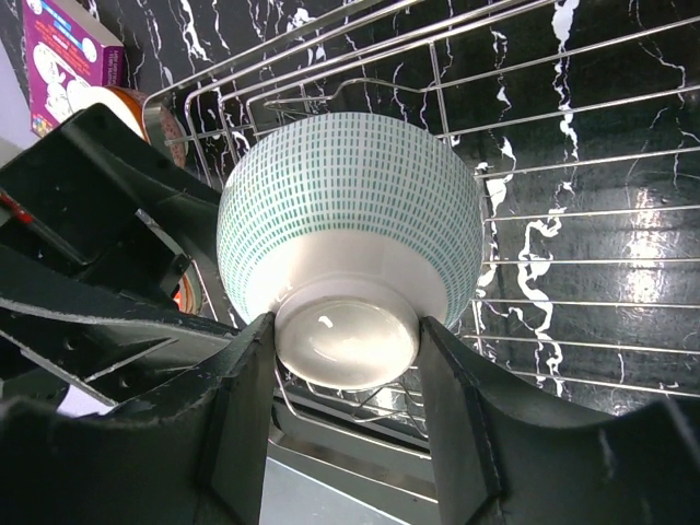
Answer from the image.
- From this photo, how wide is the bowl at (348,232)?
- 8.3 centimeters
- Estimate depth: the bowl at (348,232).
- 13.2 centimeters
